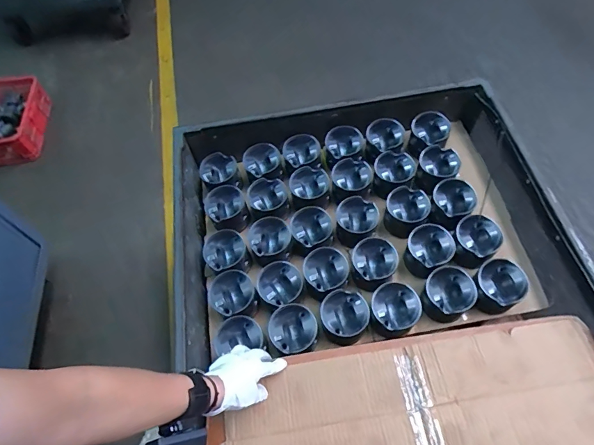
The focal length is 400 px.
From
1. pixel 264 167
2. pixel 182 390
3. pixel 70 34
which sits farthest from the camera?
pixel 70 34

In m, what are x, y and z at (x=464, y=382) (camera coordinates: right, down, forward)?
(0.273, 0.259, 0.643)

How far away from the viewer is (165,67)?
7.305 feet

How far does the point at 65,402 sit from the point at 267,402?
35.6cm

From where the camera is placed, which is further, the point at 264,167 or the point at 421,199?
the point at 264,167

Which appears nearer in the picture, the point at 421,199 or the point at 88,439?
the point at 88,439

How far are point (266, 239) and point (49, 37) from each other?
1961 mm

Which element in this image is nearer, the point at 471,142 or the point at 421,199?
the point at 421,199

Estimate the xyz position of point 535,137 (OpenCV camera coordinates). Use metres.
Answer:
(0.998, -0.356, 1.652)

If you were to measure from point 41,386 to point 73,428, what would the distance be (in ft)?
0.158

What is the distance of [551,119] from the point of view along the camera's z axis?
171.1 cm

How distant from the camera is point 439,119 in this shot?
952 millimetres

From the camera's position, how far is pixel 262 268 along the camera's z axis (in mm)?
789

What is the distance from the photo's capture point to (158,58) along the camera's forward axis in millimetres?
2226

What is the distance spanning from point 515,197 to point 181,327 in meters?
0.730

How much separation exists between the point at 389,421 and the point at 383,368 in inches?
3.07

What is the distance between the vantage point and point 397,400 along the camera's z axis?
63.5cm

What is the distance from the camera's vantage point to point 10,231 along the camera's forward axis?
3.733 feet

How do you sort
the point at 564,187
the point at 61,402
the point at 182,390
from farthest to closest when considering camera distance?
1. the point at 564,187
2. the point at 182,390
3. the point at 61,402

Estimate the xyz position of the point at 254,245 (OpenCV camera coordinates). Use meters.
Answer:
(-0.088, 0.049, 0.823)

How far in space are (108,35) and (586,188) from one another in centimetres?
241.0

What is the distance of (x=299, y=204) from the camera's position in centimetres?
87.9

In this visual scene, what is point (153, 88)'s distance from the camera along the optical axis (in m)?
2.088
